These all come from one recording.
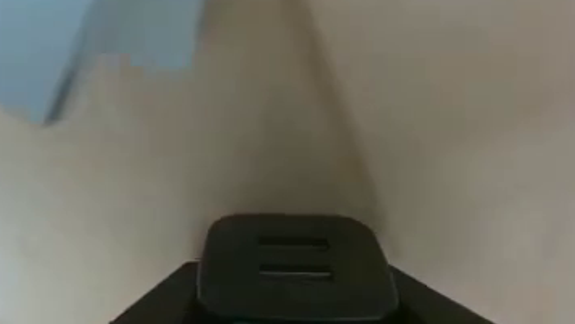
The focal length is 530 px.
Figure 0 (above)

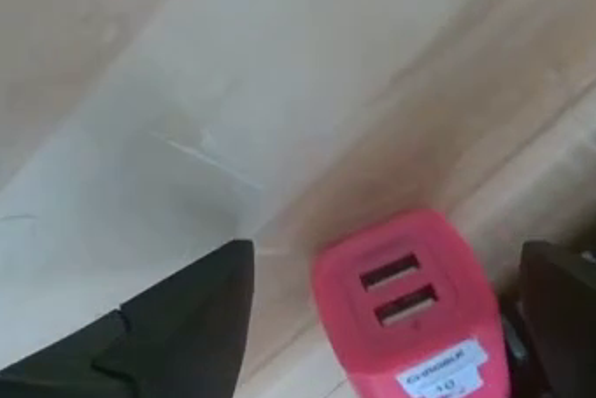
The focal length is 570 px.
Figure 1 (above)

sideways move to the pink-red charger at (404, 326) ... right: 0.003m
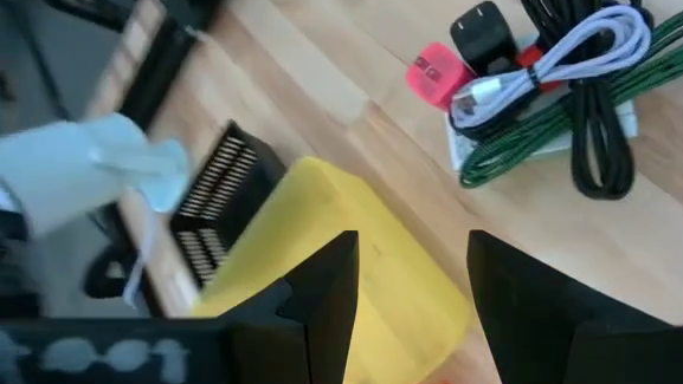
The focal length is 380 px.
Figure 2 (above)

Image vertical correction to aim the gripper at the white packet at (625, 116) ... up
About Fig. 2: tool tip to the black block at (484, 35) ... 0.172m
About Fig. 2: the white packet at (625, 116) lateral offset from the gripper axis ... right: 0.133m
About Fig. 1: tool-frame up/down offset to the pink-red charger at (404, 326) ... down: 0.013m
